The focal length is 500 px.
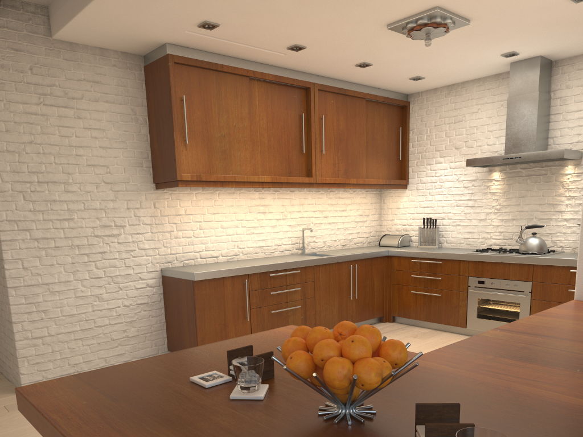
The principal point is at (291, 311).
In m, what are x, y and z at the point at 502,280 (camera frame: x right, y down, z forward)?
(2.16, -0.31, 5.08)

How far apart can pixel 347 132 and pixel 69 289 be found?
342 cm

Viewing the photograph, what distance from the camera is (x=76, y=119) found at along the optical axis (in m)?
4.12

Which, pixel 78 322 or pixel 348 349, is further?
pixel 78 322

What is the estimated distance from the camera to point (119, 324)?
4.59 m

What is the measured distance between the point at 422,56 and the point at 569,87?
1.53 metres

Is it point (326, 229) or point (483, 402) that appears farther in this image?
point (326, 229)

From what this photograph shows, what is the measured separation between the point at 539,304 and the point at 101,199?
421 centimetres

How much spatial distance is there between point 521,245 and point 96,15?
421 centimetres

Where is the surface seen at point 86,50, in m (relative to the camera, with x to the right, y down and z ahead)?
(-1.69, -2.15, 4.10)

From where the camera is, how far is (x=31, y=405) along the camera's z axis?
137cm

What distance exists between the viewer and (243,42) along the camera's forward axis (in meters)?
4.14

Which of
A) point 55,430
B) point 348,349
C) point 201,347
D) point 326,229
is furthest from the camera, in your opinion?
point 326,229

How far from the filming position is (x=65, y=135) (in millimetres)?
4078

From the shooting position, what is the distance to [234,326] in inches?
186

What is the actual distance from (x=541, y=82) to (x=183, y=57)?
3.42m

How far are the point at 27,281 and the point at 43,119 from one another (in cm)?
130

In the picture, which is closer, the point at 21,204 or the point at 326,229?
the point at 21,204

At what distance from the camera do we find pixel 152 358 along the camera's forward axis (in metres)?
1.78

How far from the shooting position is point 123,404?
1.35 metres

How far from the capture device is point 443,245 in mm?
6191

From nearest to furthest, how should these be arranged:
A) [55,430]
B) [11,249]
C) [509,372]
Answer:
[55,430] → [509,372] → [11,249]

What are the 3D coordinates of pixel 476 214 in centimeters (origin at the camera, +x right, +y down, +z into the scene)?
(216, -113, 581)
